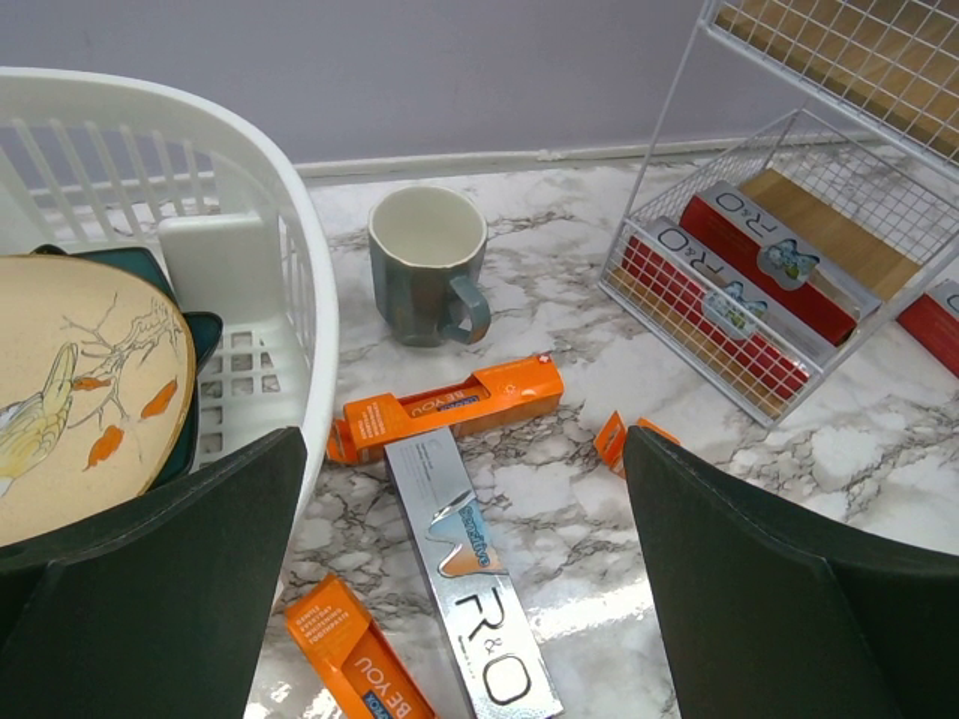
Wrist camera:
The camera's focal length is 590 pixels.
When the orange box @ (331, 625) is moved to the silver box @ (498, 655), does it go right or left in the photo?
Right.
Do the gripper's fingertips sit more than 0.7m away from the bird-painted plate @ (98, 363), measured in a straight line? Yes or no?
No.
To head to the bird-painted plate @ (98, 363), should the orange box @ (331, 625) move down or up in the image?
Up.
